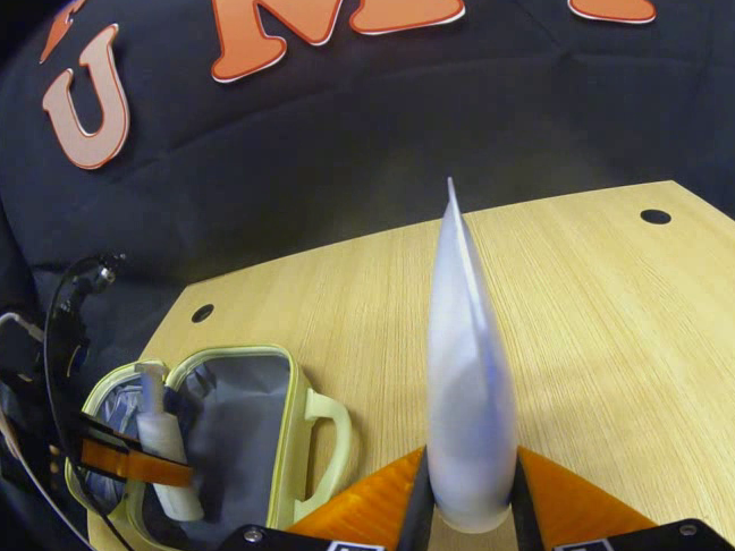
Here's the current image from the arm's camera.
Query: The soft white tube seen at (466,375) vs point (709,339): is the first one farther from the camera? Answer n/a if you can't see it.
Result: no
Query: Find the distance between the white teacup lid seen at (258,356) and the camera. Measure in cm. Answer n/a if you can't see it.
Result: n/a
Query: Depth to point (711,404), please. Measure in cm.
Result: around 21.3 centimetres
